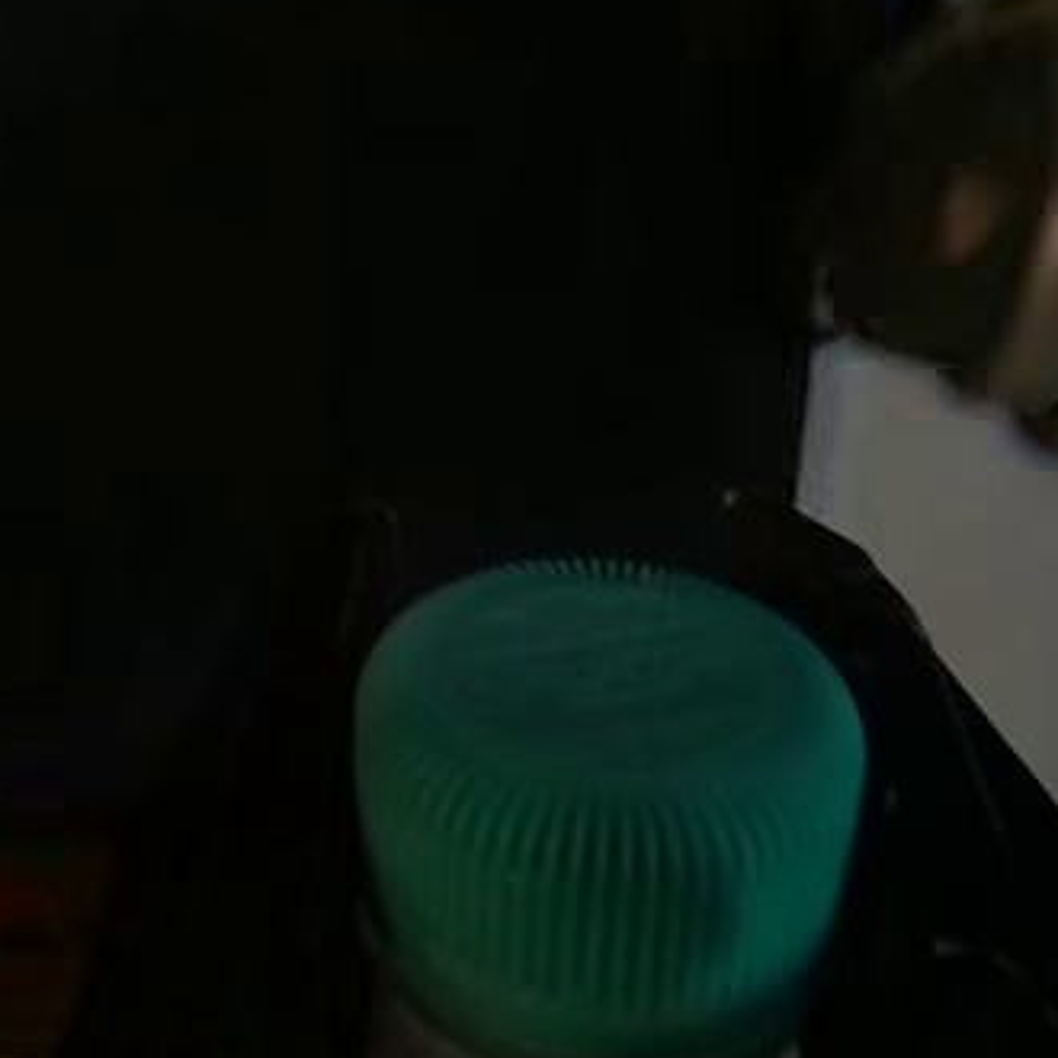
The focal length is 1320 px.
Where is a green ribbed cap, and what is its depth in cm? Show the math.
Location: (613, 758)
Edges: (363, 822), (854, 822)
Size in pixels = 854 − 363 = 491 px
Actual size ≈ 2.5 cm
Depth = focal length × actual size / size in pixels = 1320 × 2.5 / 491 = 6.7 cm
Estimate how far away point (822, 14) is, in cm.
58.9
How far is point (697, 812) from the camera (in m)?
0.064
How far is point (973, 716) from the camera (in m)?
0.075
